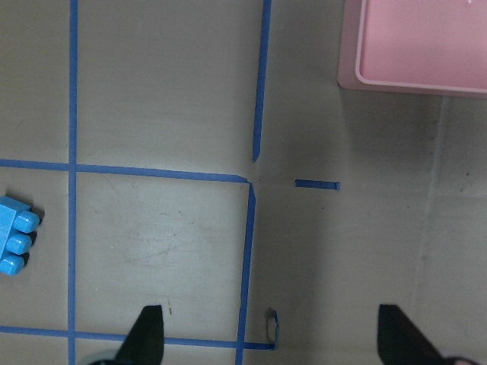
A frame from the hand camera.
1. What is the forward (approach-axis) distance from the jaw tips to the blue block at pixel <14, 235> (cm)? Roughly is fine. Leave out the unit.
29
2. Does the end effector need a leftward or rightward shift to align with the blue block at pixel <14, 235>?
left
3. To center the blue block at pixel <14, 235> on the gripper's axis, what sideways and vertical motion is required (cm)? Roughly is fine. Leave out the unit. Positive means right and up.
-31, -4
